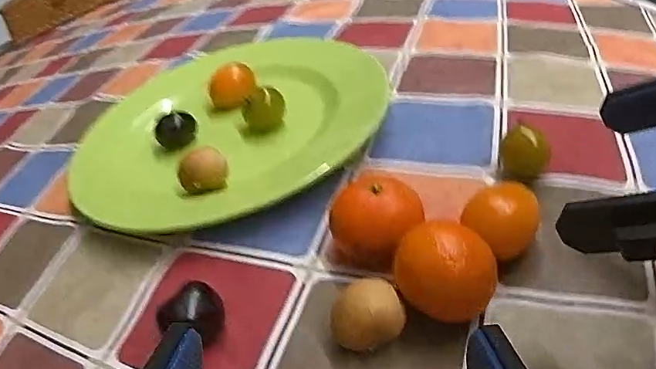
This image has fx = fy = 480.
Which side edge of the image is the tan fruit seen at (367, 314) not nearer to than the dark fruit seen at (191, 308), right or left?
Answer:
left
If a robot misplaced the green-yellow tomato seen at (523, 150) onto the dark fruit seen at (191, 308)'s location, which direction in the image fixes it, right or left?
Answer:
right
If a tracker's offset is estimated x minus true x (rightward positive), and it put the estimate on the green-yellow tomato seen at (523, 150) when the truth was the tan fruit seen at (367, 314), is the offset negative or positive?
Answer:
positive
